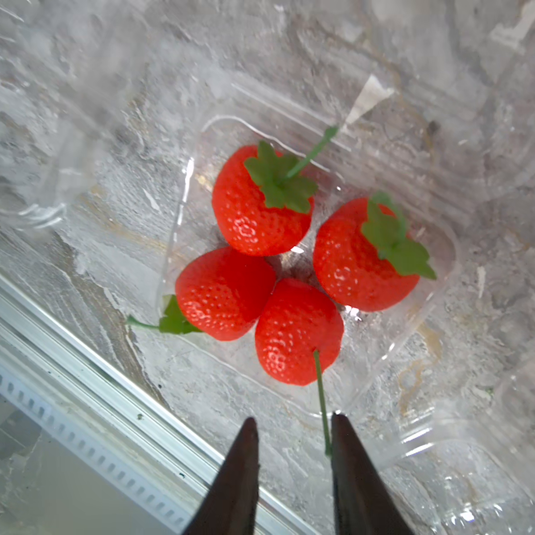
**Question:** can u tell if the filled container at pixel (379, 343) is left or right of gripper
A) left B) right
**Answer:** B

**Question:** Along the approach direction, how far must the gripper still advance to reach the filled container at pixel (379, 343)?
A) 5.8 centimetres B) 9.2 centimetres
**Answer:** A

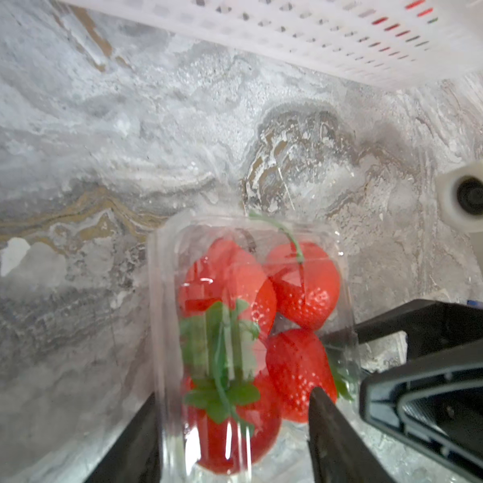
**Question:** can u tell if the packed container at pixel (161, 301) is left or right of gripper
A) right B) left
**Answer:** B

**Question:** Along the approach direction, how far must the gripper still advance to reach the packed container at pixel (161, 301)?
A) 5.7 centimetres B) 3.3 centimetres
**Answer:** B

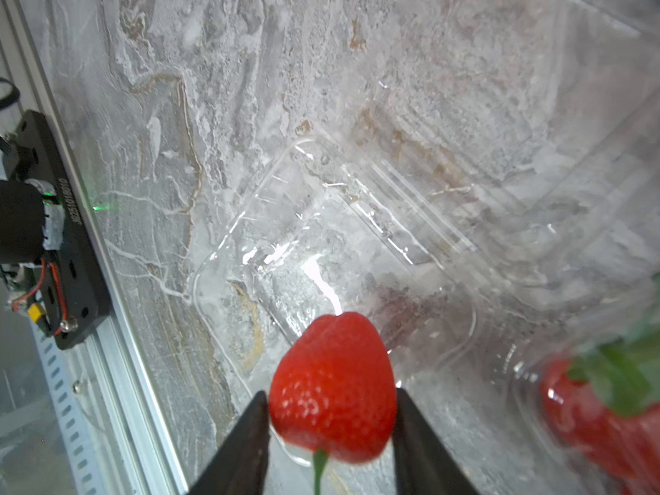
**Question:** can u tell if the filled container at pixel (641, 416) is left or right of gripper
A) right B) left
**Answer:** A

**Question:** Along the approach direction, how far must the gripper still advance to reach the empty container at pixel (316, 226)?
A) 7.2 centimetres B) 2.0 centimetres C) 3.8 centimetres
**Answer:** A

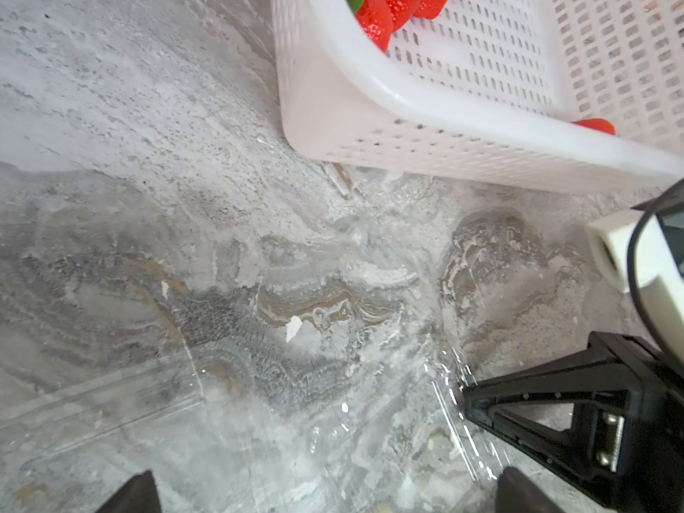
**Question:** can u tell if the empty box at pixel (262, 451) is left or right of gripper
A) left B) right
**Answer:** A

**Question:** Along the approach direction, how far must the gripper still advance to reach the empty box at pixel (262, 451)?
A) 5.7 centimetres B) 8.6 centimetres
**Answer:** A

